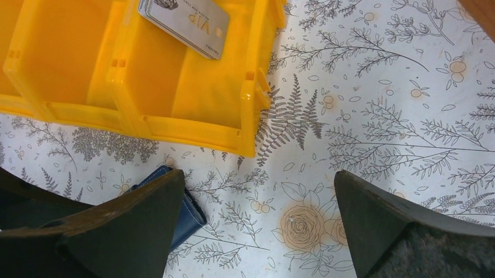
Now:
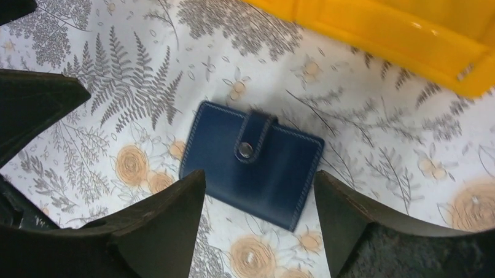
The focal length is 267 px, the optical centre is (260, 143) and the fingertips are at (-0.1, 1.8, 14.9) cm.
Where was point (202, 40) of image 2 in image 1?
[93, 161]
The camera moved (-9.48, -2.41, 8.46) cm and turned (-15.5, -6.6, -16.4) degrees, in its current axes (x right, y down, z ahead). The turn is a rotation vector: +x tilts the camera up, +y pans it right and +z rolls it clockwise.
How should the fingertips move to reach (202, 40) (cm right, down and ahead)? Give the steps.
Match in image 1: (93, 161)
Lens distortion: small
With the camera's turn undone = (93, 161) rotated by (15.5, 6.6, 16.4) degrees = (139, 47)
Disparity in x = 139 - 202 = -63 px
Pixels from centre = 139 - 260 = -121 px
Depth = (focal length * move right - pixels from centre * move ahead) / disparity = (267 * (-9.48) - (-121) * 8.46) / (-63) = (-2531.16 - (-1023.66)) / (-63) = -1507.5 / (-63) = 23.9 cm
Right of the camera = (x - centre x) * depth / focal length = (202 - 260) * 23.9 / 267 = -5.2 cm
Down from the camera = (y - centre y) * depth / focal length = (40 - 143) * 23.9 / 267 = -9.2 cm
Offset = (right, down, depth) - fingertips = (-5.2, -9.2, 23.9) - (-0.1, 1.8, 14.9) = (-5.1, -11.0, 9.0) cm
Between the fingers? no
